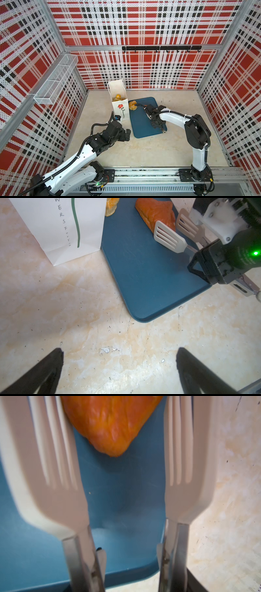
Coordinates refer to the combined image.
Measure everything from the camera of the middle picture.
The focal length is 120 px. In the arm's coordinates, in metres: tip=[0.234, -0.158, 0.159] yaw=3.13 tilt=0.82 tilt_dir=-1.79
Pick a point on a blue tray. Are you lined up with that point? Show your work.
Blue tray: at (149, 271)
Spot straight below the gripper: (101, 341)
Error right in the image ≈ 0.109 m
Error up in the image ≈ 0.148 m
Image right, in the arm's axes = (cos(yaw), sin(yaw)) = (cos(3.13), sin(3.13)) = (-1.000, 0.012)
Image up, in the arm's axes = (-sin(yaw), cos(yaw)) = (-0.012, -1.000)
Move = error right · image right + error up · image up = 0.109 · (-1.000, 0.012) + 0.148 · (-0.012, -1.000) = (-0.111, -0.147) m
Target = tip + move = (0.234, -0.158) + (-0.111, -0.147) = (0.123, -0.305) m
Distance to move = √((-0.111)² + (-0.147)²) = 0.184 m
Lined up (within 0.02 m)? 0.184 ≥ 0.02, so no
